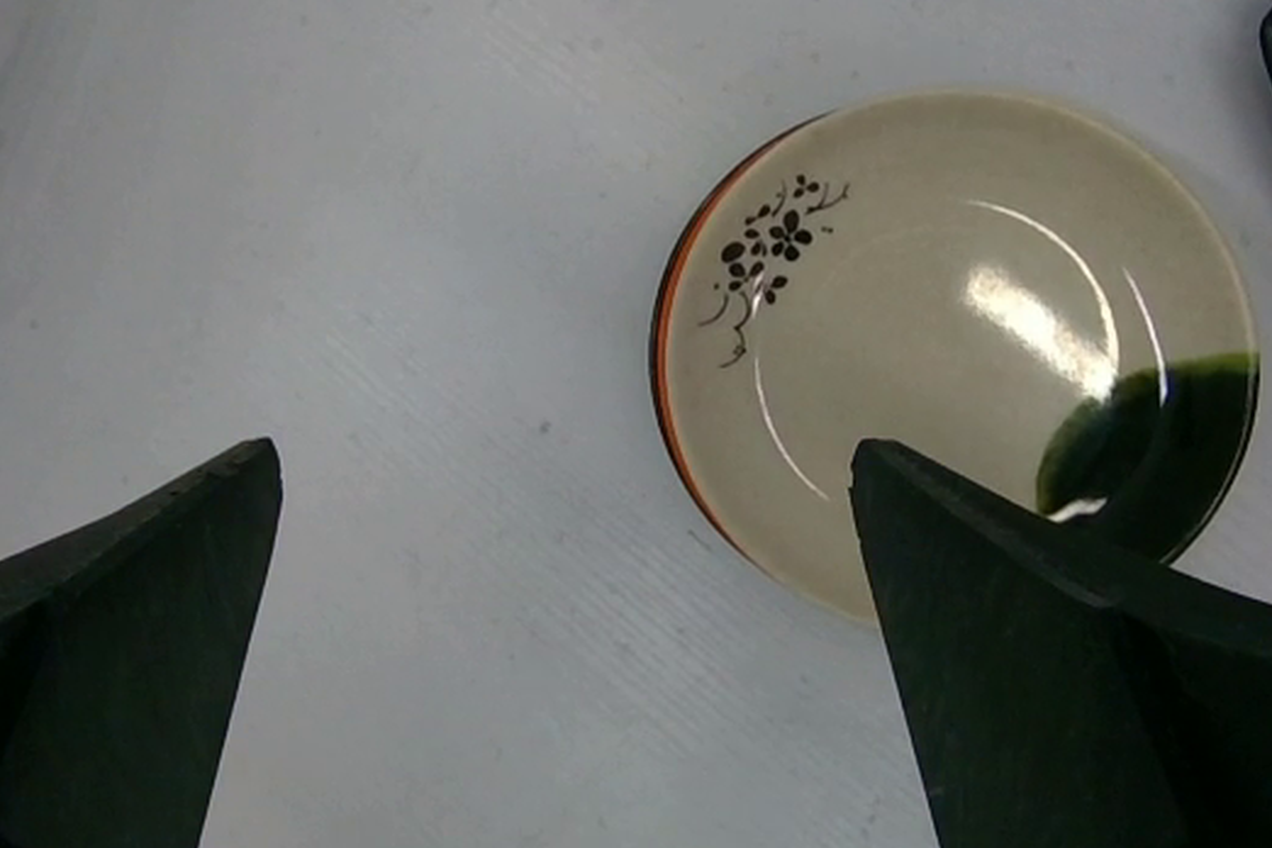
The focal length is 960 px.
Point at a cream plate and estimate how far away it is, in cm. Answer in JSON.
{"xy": [963, 274], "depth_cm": 28.3}
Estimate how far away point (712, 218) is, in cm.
28.7
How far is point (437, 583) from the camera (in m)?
0.329
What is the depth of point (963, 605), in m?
0.108
